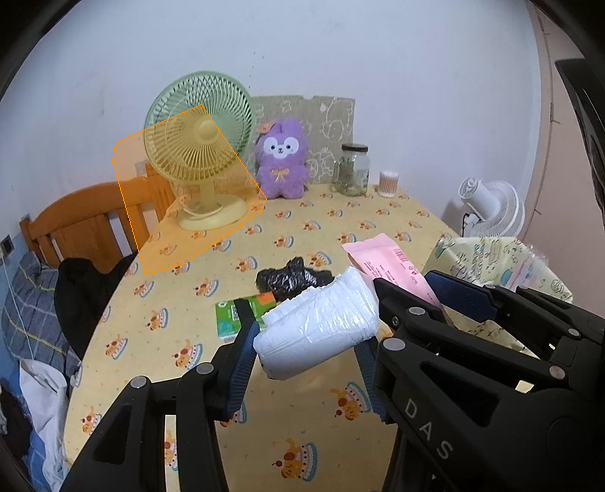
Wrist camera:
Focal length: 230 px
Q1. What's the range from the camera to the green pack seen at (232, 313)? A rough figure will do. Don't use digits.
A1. twenty-five centimetres

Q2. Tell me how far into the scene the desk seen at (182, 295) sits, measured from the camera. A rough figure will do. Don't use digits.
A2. thirty centimetres

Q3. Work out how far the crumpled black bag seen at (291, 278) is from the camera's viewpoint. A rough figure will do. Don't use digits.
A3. twenty-eight centimetres

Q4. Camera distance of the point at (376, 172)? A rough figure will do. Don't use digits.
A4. sixty-nine centimetres

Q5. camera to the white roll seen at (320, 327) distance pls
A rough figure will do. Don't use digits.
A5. ten centimetres

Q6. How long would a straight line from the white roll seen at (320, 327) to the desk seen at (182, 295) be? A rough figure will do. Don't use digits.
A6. twenty-eight centimetres

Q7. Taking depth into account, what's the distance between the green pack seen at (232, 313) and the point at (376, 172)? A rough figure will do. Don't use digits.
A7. sixty-five centimetres

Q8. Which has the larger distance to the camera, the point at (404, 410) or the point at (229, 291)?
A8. the point at (229, 291)

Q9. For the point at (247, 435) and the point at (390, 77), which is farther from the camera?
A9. the point at (390, 77)

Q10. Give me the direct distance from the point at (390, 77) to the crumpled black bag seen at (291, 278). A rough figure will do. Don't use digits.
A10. sixty-eight centimetres

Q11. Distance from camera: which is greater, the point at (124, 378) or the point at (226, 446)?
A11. the point at (124, 378)

